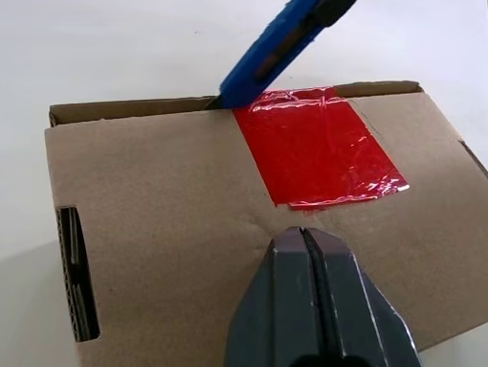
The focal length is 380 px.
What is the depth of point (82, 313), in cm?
8.4
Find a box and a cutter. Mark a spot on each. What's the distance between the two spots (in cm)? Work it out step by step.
Box: at (180, 230), depth ≈ 9.9 cm
Cutter: at (281, 39), depth ≈ 11.9 cm
Gap in the image plane ≈ 6.5 cm
Depth gap = 11.9 - 9.9 = 2.0 cm
Distance = sqrt(gap in the image plane^2 + depth gap^2) = sqrt(6.5^2 + 2.0^2) = 6.8 cm
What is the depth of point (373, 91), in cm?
15.4
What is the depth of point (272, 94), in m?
0.138
